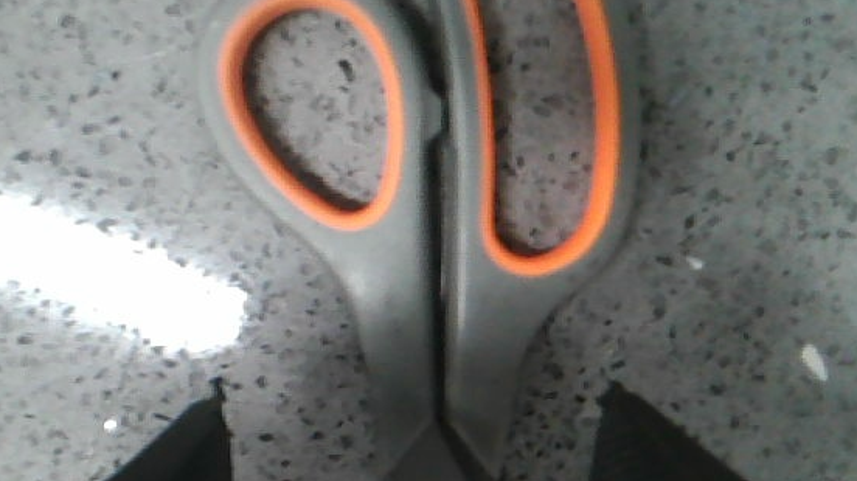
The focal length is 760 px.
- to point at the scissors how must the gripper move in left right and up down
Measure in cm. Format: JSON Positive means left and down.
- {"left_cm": -0.5, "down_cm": -1.2}
